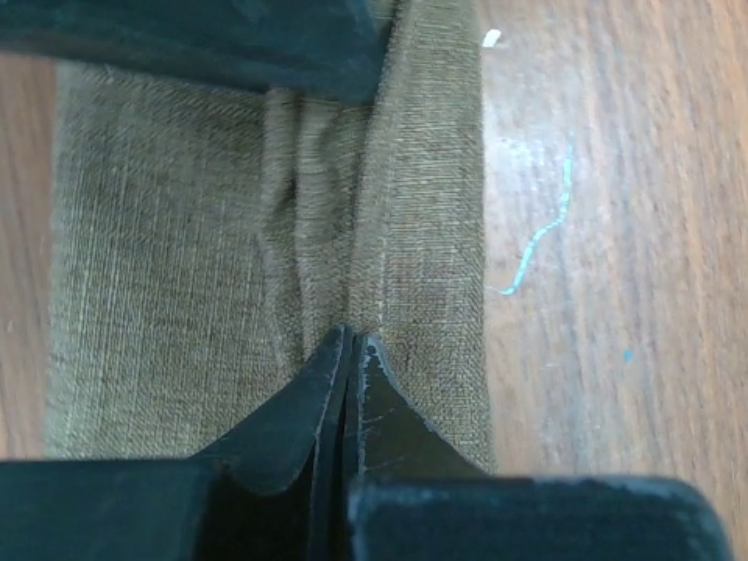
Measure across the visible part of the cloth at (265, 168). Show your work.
Physical size ≈ 10.7 cm
Edges: (55, 168), (482, 168)
Apparent size = 482 − 55 = 427 px
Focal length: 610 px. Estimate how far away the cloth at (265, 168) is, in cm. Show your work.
Depth = focal length × physical size ÷ apparent size = 610 × 10.7 ÷ 427 = 15.3 cm
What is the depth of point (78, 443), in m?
0.150
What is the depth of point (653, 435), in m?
0.160
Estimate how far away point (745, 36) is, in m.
0.162
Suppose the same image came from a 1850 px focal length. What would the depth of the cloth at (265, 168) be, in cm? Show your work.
Depth = focal length × physical size ÷ apparent size = 1850 × 10.7 ÷ 427 = 46.4 cm
